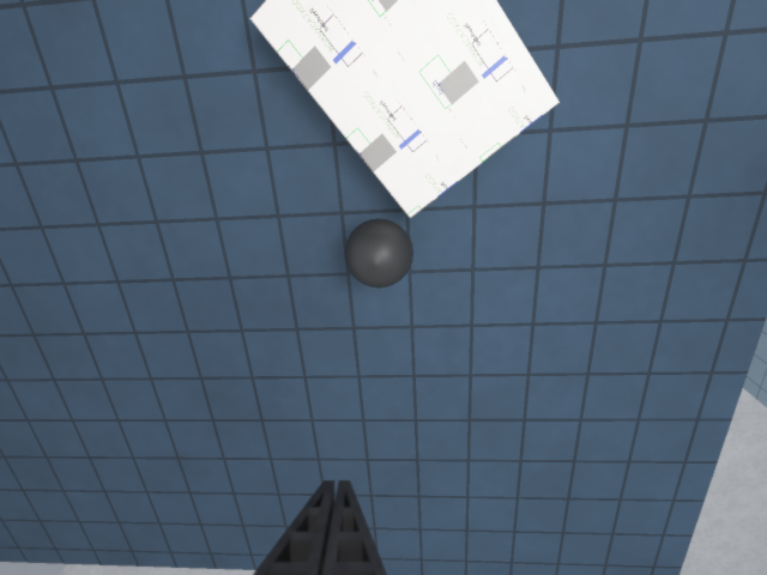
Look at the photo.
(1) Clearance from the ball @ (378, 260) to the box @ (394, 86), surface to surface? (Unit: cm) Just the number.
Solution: 0.8
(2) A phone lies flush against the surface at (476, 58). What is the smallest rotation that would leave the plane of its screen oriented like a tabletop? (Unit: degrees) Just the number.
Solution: 0
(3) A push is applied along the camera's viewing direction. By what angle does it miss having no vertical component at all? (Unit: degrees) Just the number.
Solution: 67
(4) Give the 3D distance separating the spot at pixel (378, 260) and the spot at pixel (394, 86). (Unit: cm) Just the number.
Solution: 9.2
